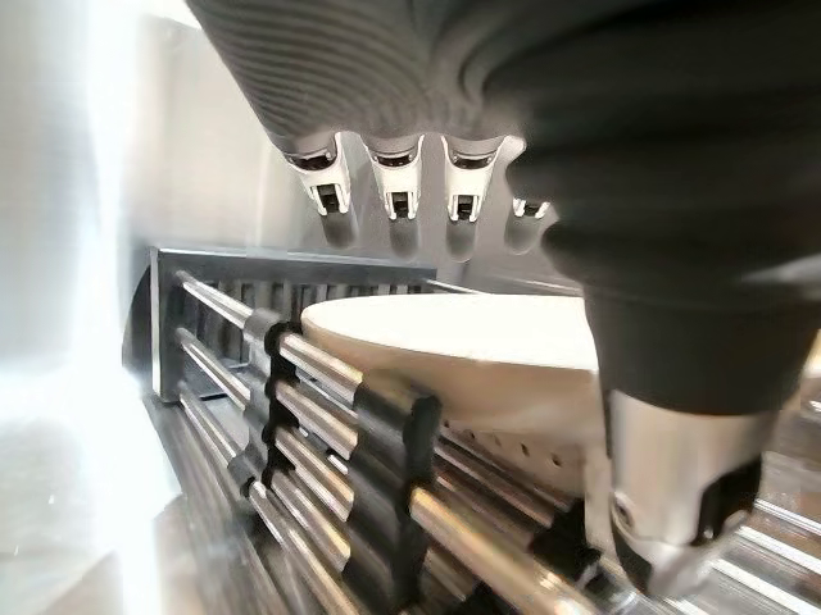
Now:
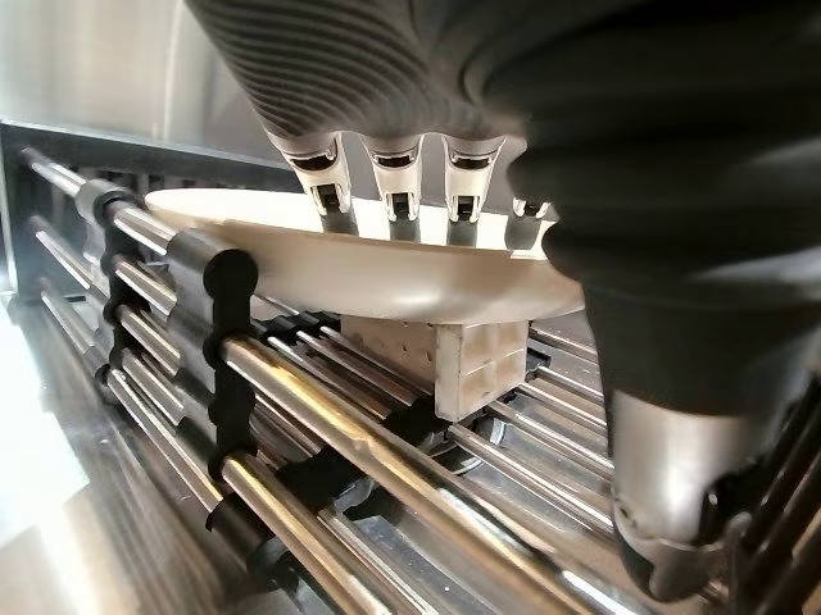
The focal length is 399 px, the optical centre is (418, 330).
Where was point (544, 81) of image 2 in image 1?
on the gripper
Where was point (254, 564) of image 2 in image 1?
out of view
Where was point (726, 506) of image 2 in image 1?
on the gripper
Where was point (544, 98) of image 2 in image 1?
on the gripper
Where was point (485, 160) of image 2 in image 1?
on the gripper
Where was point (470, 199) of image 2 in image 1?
on the gripper
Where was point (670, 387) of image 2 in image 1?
on the gripper
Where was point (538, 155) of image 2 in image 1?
on the gripper
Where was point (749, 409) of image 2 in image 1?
on the gripper
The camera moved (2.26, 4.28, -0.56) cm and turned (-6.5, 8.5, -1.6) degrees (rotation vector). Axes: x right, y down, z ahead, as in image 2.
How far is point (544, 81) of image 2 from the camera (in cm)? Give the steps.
In image 1: it moves with the camera, so can't triangulate
Depth by eye ≈ 5.2 cm
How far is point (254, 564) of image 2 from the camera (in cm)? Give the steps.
In image 1: out of view, so can't triangulate
Depth by eye ≈ 11.9 cm
